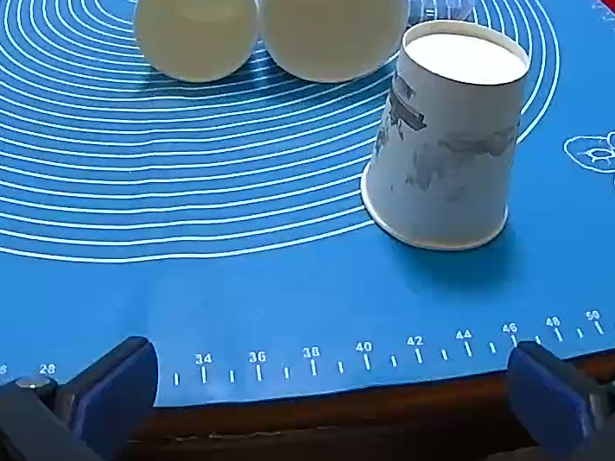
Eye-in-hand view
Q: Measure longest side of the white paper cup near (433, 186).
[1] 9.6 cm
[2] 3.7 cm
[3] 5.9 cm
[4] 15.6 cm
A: 1
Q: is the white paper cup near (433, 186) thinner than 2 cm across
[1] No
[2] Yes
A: 1
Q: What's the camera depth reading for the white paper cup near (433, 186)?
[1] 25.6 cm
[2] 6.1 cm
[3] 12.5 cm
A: 1
